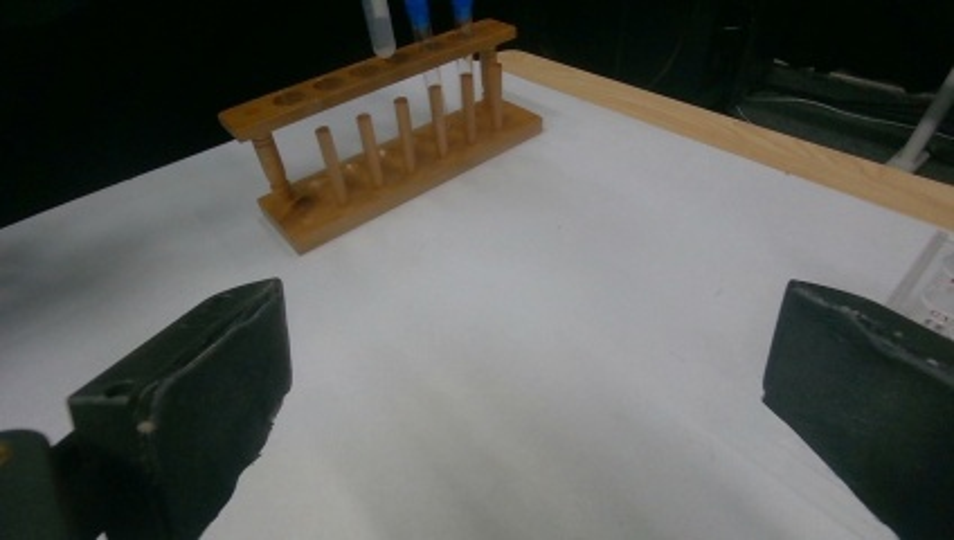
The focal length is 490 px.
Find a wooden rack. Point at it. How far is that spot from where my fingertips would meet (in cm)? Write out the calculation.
Where the fingertips would meet: at (514, 297), depth: about 11.2 cm
Wooden rack: at (316, 208), depth: about 35.6 cm
Ahead = object depth - fingertip depth = 35.6 - 11.2 = 24.4 cm
Right of the fingertips: about -12.5 cm
Down from the fingertips: about -5.1 cm
Distance = sqrt(ahead^2 + right^2 + down^2) = sqrt(24.4^2 + (-12.5)^2 + (-5.1)^2) = 27.9 cm
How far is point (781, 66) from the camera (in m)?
1.893
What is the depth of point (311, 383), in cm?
26.3
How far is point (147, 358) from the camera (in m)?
0.062
